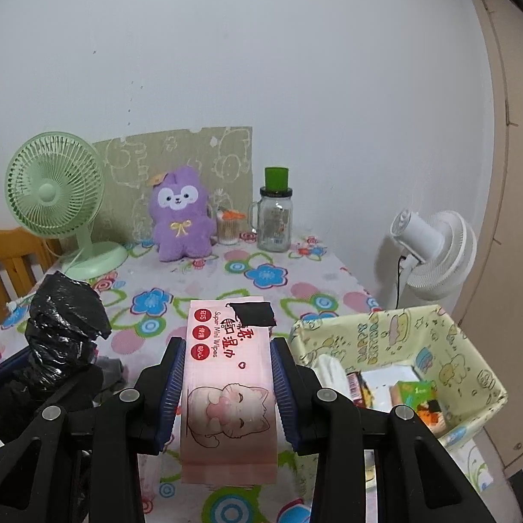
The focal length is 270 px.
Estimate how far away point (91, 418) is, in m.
0.068
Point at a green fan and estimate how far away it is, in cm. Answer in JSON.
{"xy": [53, 177], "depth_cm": 37.4}
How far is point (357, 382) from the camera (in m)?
0.212
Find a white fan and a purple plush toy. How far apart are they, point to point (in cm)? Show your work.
White fan: at (440, 244), depth ≈ 56.8 cm
Purple plush toy: at (177, 205), depth ≈ 55.4 cm
Difference across the image ≈ 71.4 cm
Depth difference = 56.8 - 55.4 = 1.4 cm
Total distance = √(difference across the image² + depth difference²) = √(71.4² + 1.4²) = 71.4 cm
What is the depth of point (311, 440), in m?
0.064
